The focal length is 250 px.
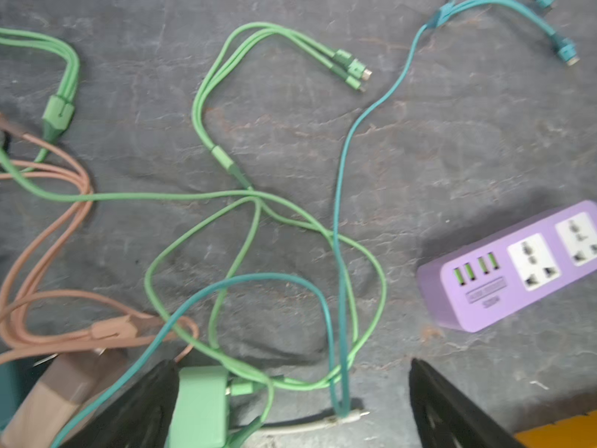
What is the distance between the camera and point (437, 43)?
0.894 feet

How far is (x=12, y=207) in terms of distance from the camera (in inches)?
7.40

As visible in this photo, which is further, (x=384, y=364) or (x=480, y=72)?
(x=480, y=72)

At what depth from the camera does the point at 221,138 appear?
22.0 cm

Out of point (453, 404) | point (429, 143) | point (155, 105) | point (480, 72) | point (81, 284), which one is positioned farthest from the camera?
point (480, 72)

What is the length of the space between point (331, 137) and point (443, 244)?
0.443ft

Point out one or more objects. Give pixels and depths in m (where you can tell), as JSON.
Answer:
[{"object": "pinkish-brown adapter", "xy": [54, 391], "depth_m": 0.132}, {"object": "green plug", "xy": [202, 404], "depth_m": 0.154}, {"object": "teal cable", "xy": [336, 232]}]

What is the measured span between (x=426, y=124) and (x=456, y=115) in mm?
35

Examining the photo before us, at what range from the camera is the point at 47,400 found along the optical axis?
131 millimetres

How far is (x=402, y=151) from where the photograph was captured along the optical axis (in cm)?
23.9

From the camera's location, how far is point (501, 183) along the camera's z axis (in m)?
0.244

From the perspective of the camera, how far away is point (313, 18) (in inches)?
10.24

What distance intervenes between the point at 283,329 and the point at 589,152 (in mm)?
352

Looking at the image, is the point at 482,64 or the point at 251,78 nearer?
the point at 251,78

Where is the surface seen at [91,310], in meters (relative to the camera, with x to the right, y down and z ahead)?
(-0.153, 0.060, 0.180)

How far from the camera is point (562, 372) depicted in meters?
0.213

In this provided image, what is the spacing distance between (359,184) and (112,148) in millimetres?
213

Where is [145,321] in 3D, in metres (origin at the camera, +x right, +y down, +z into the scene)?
(-0.098, 0.058, 0.157)
